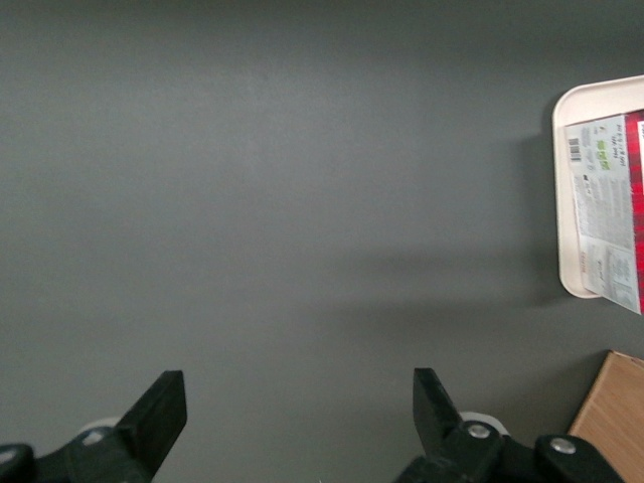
Q: How far ahead of the fingertips, along the gripper's axis, is the cookie box at (x=616, y=201) in inches?
A: 10.7 inches
Q: In the gripper's frame, what's the up/down move from the current aim to the cookie box at (x=616, y=201) in inches?
A: up 2.3 inches
Q: how far is the cookie box at (x=616, y=201) off the gripper centerline, left or right in inches?
A: right 13.1 inches
